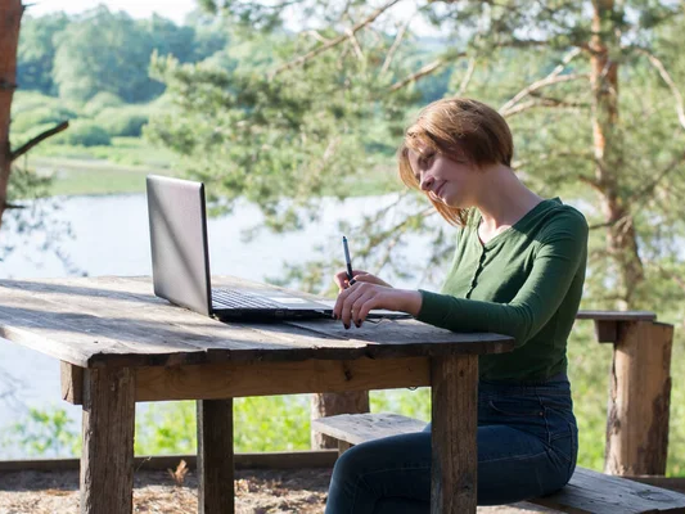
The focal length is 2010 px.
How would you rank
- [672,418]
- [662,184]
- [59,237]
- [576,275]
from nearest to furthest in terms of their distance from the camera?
[576,275] < [59,237] < [662,184] < [672,418]

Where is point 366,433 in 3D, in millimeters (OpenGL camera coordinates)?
(61, -443, -5042)

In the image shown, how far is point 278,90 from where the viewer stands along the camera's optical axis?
14866 millimetres

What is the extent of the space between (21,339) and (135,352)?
18.7 inches

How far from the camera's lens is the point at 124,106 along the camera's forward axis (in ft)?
78.8

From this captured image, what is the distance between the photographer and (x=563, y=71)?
18108 millimetres

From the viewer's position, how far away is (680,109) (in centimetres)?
1578

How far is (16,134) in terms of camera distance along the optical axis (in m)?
26.6

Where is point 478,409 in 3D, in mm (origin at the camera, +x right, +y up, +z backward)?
(282, -315, -4163)

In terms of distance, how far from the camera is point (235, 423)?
1740 centimetres

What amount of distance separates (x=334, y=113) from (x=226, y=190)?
40.9 inches

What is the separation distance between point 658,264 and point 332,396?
9.79 metres

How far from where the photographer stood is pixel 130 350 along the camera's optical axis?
10.1ft

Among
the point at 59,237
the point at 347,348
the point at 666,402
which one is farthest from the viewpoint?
the point at 59,237

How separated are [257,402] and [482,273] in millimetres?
14510

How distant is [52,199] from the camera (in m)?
11.3

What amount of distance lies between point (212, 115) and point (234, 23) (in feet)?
2.30

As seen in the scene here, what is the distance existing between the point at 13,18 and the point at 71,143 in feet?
52.8

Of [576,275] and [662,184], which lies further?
[662,184]

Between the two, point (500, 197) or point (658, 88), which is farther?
point (658, 88)

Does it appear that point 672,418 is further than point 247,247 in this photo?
Yes

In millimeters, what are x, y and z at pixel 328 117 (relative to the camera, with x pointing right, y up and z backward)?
(-105, 1033, -14893)

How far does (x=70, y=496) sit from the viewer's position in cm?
650
